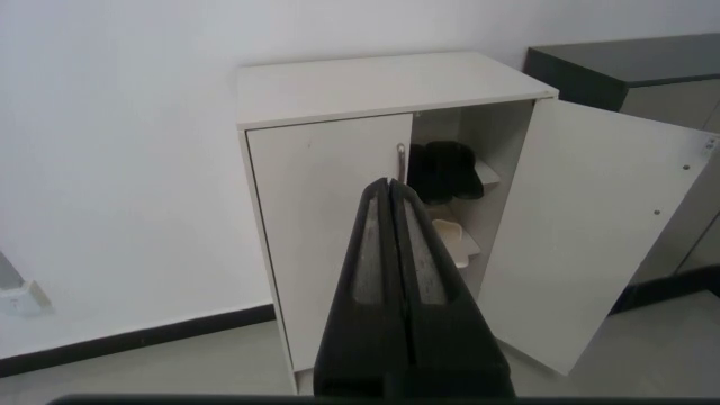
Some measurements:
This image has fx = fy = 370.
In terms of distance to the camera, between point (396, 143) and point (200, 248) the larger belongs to point (200, 248).
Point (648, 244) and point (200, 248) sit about 102.5 centimeters from each other.
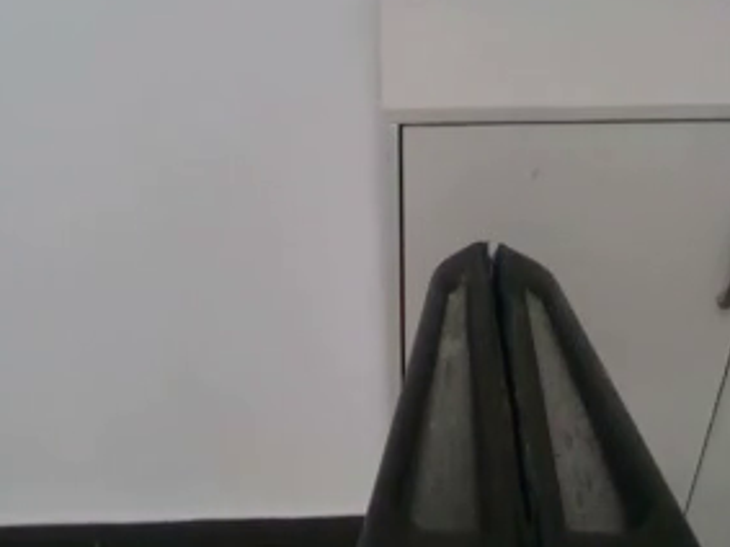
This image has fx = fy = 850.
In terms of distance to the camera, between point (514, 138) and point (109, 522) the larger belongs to point (109, 522).
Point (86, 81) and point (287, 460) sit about 56.5 centimeters from each other.
